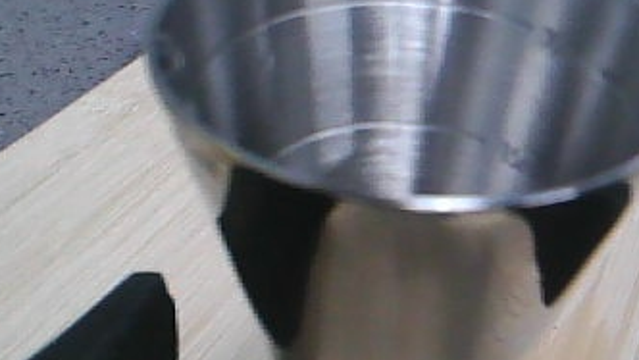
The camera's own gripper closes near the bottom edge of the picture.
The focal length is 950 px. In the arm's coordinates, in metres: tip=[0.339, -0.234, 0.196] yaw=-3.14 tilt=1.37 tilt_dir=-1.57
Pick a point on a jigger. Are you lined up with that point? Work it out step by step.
Jigger: at (410, 95)
Spot straight below the gripper: (429, 344)
Offset right in the picture: about -0.004 m
Offset up in the picture: about 0.006 m
Picture right, in the arm's axes = (cos(yaw), sin(yaw)) = (cos(-3.14), sin(-3.14)) = (-1.000, -0.002)
Picture up, in the arm's axes = (-sin(yaw), cos(yaw)) = (0.002, -1.000)
Move = offset right * picture right + offset up * picture up = -0.004 * (-1.000, -0.002) + 0.006 * (0.002, -1.000) = (0.004, -0.006) m
New position = tip + move = (0.339, -0.234) + (0.004, -0.006) = (0.343, -0.240) m
Distance to move = sqrt(0.004^2 + (-0.006)^2) = 0.007 m
Lined up (within 0.02 m)? 0.007 < 0.02, so yes
